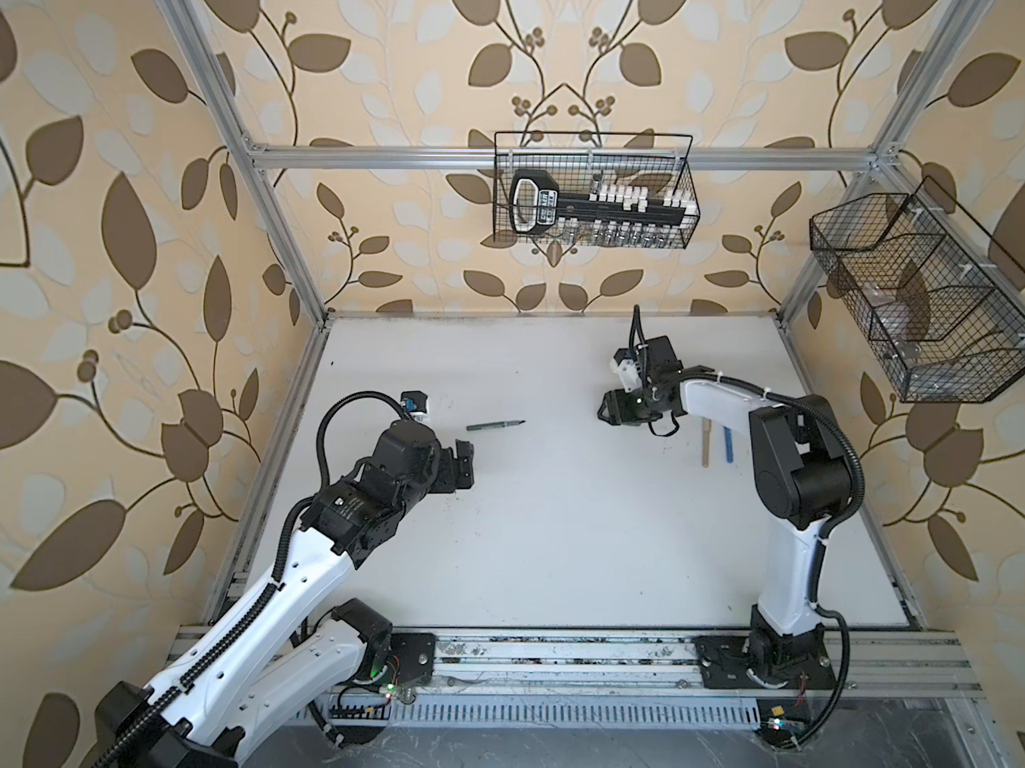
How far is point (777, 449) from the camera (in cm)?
54.8
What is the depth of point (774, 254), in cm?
111.3
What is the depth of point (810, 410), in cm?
56.6
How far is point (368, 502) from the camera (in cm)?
54.0
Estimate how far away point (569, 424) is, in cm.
102.0
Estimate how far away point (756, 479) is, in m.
0.581
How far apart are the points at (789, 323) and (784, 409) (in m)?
0.769
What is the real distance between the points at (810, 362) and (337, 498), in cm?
111.7
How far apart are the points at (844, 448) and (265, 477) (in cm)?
100.3
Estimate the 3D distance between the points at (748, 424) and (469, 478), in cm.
37.5
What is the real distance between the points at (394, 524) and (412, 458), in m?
0.075
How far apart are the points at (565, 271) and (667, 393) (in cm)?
49.8
